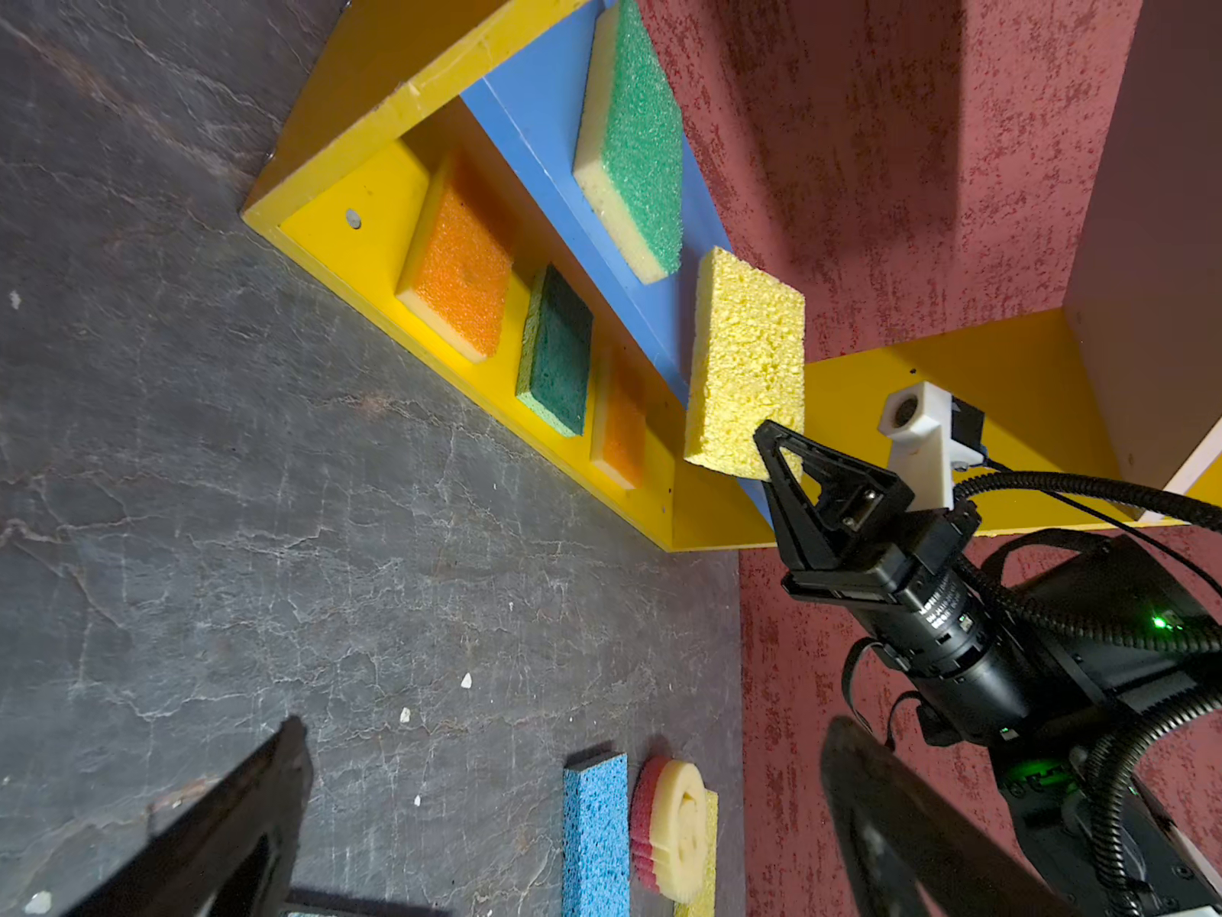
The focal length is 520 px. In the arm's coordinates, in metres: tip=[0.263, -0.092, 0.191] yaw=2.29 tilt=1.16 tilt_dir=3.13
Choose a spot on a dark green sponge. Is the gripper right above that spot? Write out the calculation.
Dark green sponge: at (559, 319)
Where the gripper would land: (139, 689)
Error right in the image ≈ 0.221 m
Error up in the image ≈ 0.237 m
Image right, in the arm's axes = (cos(yaw), sin(yaw)) = (cos(2.29), sin(2.29)) = (-0.659, 0.752)
Image up, in the arm's axes = (-sin(yaw), cos(yaw)) = (-0.752, -0.659)
Move = error right × image right + error up × image up = 0.221 × (-0.659, 0.752) + 0.237 × (-0.752, -0.659) = (-0.324, 0.010) m
Target = tip + move = (0.263, -0.092) + (-0.324, 0.010) = (-0.061, -0.082) m
Distance to move = √((-0.324)² + 0.010²) = 0.324 m
Lined up (within 0.02 m)? 0.324 ≥ 0.02, so no
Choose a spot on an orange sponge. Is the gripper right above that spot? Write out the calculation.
Orange sponge: at (457, 265)
Where the gripper would land: (139, 689)
Error right in the image ≈ 0.108 m
Error up in the image ≈ 0.218 m
Image right, in the arm's axes = (cos(yaw), sin(yaw)) = (cos(2.29), sin(2.29)) = (-0.659, 0.752)
Image up, in the arm's axes = (-sin(yaw), cos(yaw)) = (-0.752, -0.659)
Move = error right × image right + error up × image up = 0.108 × (-0.659, 0.752) + 0.218 × (-0.752, -0.659) = (-0.235, -0.062) m
Target = tip + move = (0.263, -0.092) + (-0.235, -0.062) = (0.028, -0.154) m
Distance to move = √((-0.235)² + (-0.062)²) = 0.243 m
Lined up (within 0.02 m)? 0.243 ≥ 0.02, so no
